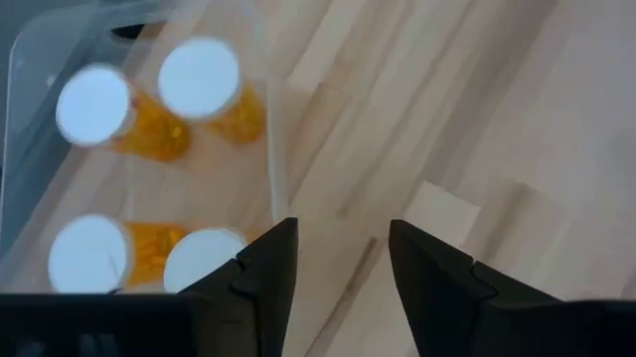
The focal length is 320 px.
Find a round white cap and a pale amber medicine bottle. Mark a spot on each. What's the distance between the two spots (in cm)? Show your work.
Round white cap: at (211, 246), depth ~ 15.8 cm
Pale amber medicine bottle: at (109, 114), depth ~ 17.2 cm
Gap across the image ~ 9.1 cm
Depth gap = 17.2 - 15.8 = 1.4 cm
Straight-line distance = sqrt(gap across the image**2 + depth gap**2) = sqrt(9.1**2 + 1.4**2) = 9.2 cm
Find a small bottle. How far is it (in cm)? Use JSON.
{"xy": [206, 93], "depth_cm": 16.8}
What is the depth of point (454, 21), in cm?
22.9
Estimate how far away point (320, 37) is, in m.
0.238
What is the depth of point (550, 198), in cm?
20.5
